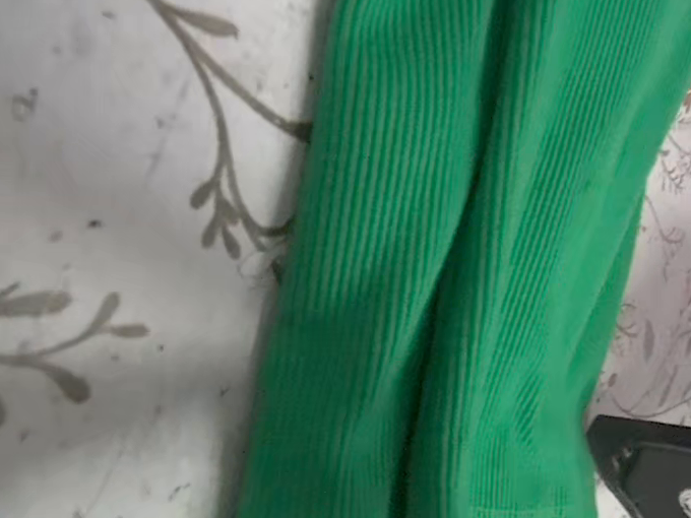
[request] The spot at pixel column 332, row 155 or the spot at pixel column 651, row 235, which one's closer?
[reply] The spot at pixel column 332, row 155.
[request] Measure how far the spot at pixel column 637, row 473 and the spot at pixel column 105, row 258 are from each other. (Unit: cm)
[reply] ~17.4 centimeters.
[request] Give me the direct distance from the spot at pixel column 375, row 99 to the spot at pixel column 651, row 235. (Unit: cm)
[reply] ~18.0 centimeters.
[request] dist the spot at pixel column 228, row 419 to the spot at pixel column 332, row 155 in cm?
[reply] ~4.3 centimeters.
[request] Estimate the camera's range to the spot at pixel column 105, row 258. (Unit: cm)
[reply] ~8.6 centimeters.
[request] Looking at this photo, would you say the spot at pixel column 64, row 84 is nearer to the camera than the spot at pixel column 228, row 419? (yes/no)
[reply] Yes.
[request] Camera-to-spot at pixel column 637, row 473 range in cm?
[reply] ~20.2 centimeters.
